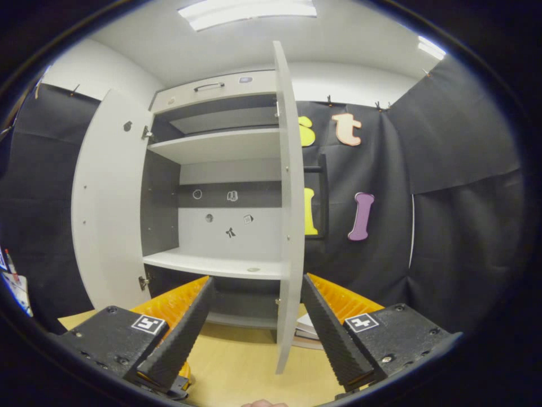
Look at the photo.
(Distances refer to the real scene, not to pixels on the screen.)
The estimated distance from point x=274, y=147 to point x=195, y=229 is 51.4 cm.
The distance from the camera to point x=318, y=325 is 9.2 cm.
Seen from the camera, point x=213, y=149 lies at a depth of 61.1 cm.
